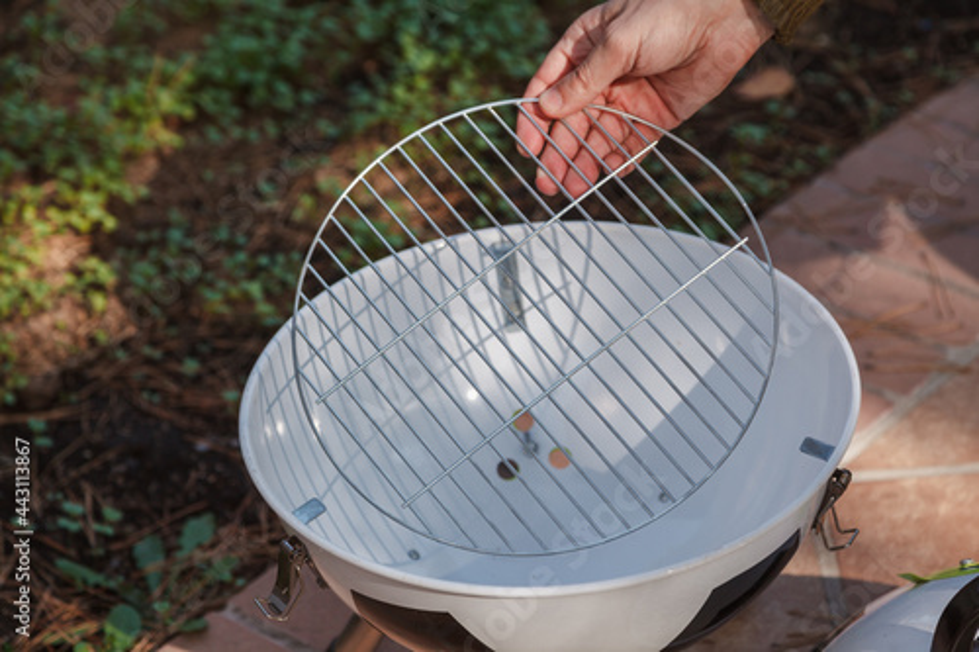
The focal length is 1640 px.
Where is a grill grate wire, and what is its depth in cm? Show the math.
Pixel: (533, 331)
Edge pixels: (298, 371), (776, 296)
Apparent size = √((776 - 298)² + (371 - 296)²) = 484 px
Actual size ≈ 31.8 cm
Distance from the camera = focal length × actual size / apparent size = 1640 × 31.8 / 484 = 107.8 cm
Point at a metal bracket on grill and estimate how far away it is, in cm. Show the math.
Pixel: (288, 580)
Edge pixels: (273, 619), (300, 541)
Apparent size = √((300 - 273)² + (619 - 541)²) = 83 px
Actual size ≈ 4.7 cm
Distance from the camera = focal length × actual size / apparent size = 1640 × 4.7 / 83 = 92.9 cm
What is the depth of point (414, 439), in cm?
107.0
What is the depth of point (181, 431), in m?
1.375
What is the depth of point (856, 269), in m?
1.464
